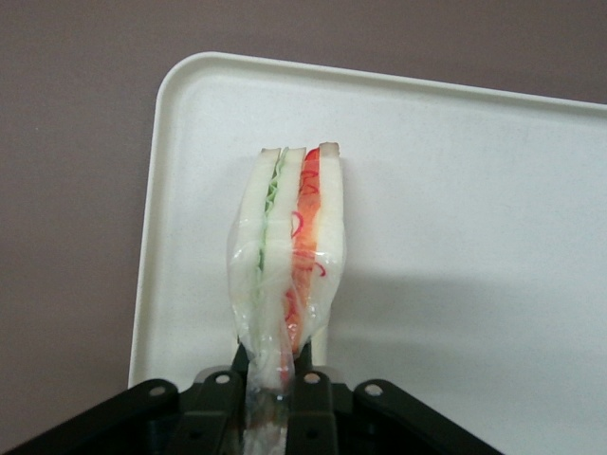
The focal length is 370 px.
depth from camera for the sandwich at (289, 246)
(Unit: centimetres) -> 16.0 centimetres.
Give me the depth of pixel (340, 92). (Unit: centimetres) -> 23.2 centimetres.
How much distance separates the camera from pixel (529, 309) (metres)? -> 0.241 metres.
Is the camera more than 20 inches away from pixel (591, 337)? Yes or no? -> No.
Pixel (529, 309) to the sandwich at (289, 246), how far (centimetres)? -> 18.0 centimetres.
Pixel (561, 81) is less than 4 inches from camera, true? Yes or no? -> No.
